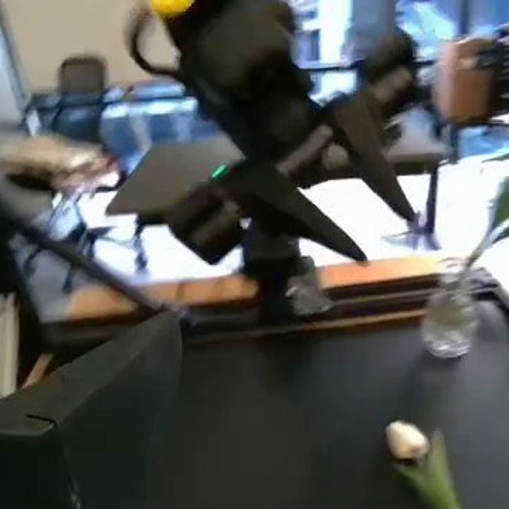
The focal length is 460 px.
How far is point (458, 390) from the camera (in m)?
0.599
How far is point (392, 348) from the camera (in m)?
0.677
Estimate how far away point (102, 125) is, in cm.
267.3
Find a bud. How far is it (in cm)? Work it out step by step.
Location: (409, 443)
Edges: (386, 440), (428, 440)
Size in pixels = 428 − 386 = 42 px
Physical size ≈ 4.7 cm
Distance = focal length × physical size ÷ size in pixels = 460 × 4.7 ÷ 42 = 51.5 cm
